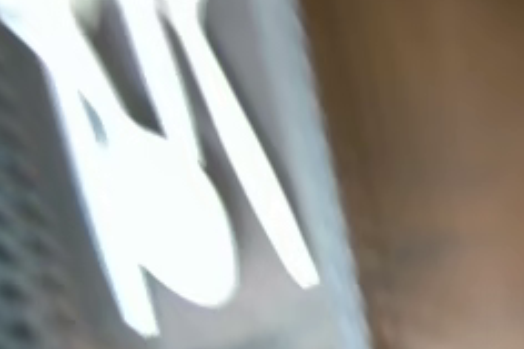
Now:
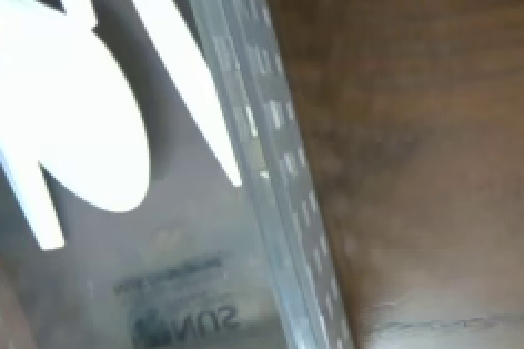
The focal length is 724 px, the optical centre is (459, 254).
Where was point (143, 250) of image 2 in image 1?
[213, 329]
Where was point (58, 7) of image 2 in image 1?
[161, 134]
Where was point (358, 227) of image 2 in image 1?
[394, 313]
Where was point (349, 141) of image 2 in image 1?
[388, 242]
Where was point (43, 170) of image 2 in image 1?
[143, 270]
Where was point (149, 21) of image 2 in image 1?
[231, 145]
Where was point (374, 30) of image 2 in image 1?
[411, 153]
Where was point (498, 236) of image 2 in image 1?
[510, 322]
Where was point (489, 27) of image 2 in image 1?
[504, 152]
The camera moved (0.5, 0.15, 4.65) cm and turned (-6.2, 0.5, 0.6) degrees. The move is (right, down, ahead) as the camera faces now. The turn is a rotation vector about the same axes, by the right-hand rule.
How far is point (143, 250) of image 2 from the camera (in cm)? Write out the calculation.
In image 1: (213, 329)
Lens distortion: small
With the camera's turn undone = (213, 329) rotated by (6.2, -0.5, -0.6) degrees = (208, 253)
Parallax in x = 208 - 143 = 65 px
Pixels from centre = 208 - 459 = -251 px
Depth = (focal length * move right - pixels from centre * move ahead) / parallax = (724 * 0.5 - (-251) * 4.65) / 65 = (362 - (-1167.15)) / 65 = 1529.15 / 65 = 23.5 cm
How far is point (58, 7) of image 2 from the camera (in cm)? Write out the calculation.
In image 1: (161, 134)
Lens distortion: small
With the camera's turn undone = (161, 134) rotated by (6.2, -0.5, -0.6) degrees = (145, 54)
Parallax in x = 145 - 58 = 87 px
Pixels from centre = 145 - 459 = -314 px
Depth = (focal length * move right - pixels from centre * move ahead) / parallax = (724 * 0.5 - (-314) * 4.65) / 87 = (362 - (-1460.1)) / 87 = 1822.1 / 87 = 20.9 cm
